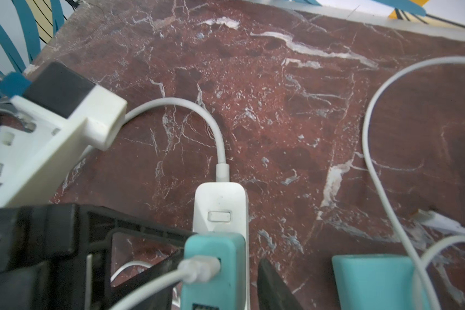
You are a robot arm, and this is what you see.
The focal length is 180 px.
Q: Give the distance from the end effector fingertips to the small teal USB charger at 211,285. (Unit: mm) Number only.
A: 8
